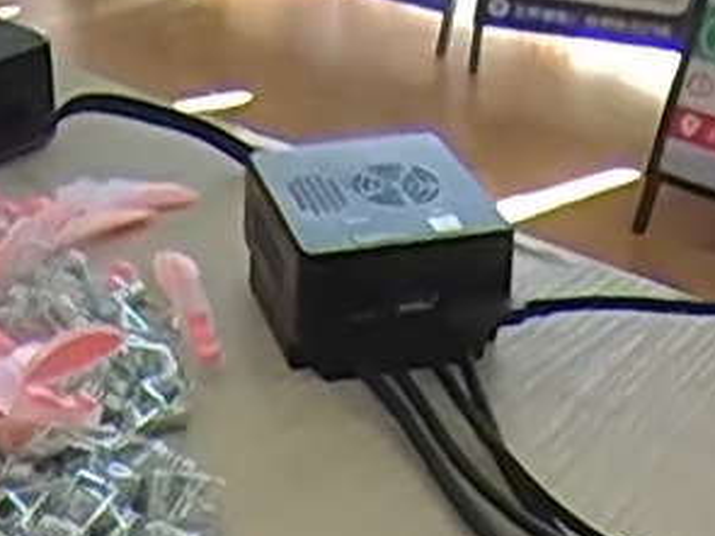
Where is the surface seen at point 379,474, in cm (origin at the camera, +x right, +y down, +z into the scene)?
(0.6, 6.1, 41.2)

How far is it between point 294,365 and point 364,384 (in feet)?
0.09

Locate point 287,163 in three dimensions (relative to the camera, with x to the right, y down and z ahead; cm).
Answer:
(-2.4, -3.6, 48.2)

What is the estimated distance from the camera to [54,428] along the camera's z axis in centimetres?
38.6

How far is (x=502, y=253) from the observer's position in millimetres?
449

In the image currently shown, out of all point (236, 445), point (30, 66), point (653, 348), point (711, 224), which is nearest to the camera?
point (236, 445)

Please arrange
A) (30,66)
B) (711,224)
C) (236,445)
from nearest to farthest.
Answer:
(236,445) → (30,66) → (711,224)

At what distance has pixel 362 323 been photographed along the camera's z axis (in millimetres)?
449

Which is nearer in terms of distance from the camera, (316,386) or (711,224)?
(316,386)

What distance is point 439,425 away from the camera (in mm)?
429

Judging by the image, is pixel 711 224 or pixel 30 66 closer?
pixel 30 66

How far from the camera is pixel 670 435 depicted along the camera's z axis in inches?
17.00

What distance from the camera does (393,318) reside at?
45.0 centimetres

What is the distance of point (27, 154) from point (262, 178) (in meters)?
0.16

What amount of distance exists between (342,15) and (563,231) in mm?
891

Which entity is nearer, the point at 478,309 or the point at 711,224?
the point at 478,309

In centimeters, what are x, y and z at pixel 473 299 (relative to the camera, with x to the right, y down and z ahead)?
(3.8, 1.0, 45.1)

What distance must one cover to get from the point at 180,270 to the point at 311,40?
93.32 inches

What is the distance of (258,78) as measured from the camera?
293.4 centimetres

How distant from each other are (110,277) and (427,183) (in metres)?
0.12

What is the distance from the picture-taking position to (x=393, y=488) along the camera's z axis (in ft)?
1.33

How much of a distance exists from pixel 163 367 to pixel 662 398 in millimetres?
161

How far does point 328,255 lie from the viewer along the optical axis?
440 mm
